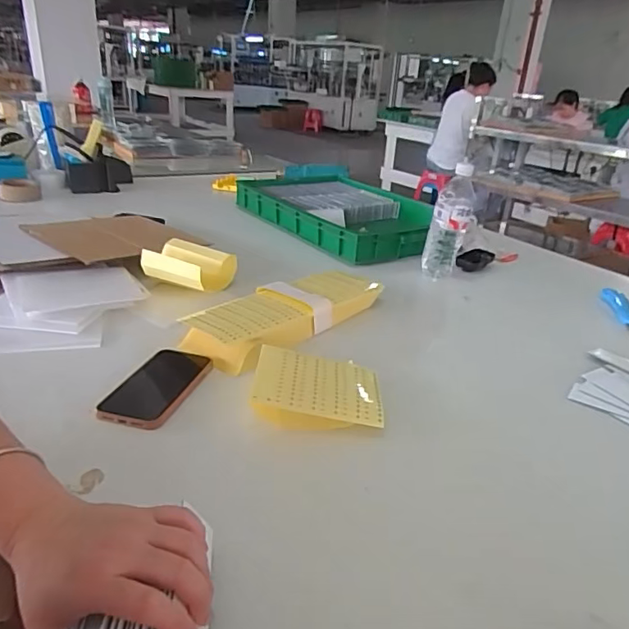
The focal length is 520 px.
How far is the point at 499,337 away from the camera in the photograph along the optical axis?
82.7cm

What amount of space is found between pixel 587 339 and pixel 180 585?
0.734 metres

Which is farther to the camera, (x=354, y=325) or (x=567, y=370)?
(x=354, y=325)

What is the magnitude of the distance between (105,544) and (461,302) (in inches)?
29.72

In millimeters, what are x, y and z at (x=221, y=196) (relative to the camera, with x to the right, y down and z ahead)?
(-279, -357, 1596)

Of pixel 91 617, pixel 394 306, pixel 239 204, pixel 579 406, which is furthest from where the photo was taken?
pixel 239 204

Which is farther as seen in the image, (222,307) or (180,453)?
(222,307)

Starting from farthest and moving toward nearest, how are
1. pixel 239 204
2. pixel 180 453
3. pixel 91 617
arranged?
pixel 239 204 > pixel 180 453 > pixel 91 617

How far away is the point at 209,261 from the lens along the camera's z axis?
89.3cm

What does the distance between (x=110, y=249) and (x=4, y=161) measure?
0.703m

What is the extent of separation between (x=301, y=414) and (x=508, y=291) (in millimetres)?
623

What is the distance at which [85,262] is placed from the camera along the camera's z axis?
2.837ft

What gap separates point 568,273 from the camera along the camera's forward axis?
3.676ft

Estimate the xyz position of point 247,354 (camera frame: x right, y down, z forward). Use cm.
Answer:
(-8.8, 5.3, 68.9)

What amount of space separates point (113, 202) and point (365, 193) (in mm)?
696

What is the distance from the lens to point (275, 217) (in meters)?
1.295

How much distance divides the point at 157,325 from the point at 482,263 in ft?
2.262

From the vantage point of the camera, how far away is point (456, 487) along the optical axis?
51.2cm

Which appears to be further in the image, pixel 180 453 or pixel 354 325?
pixel 354 325

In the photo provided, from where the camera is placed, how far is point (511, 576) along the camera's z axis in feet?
1.389

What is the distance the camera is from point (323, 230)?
111.2 centimetres

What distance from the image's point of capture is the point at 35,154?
155.9 centimetres

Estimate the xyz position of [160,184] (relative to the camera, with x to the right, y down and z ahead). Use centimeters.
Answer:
(-47.9, -40.6, 165.3)
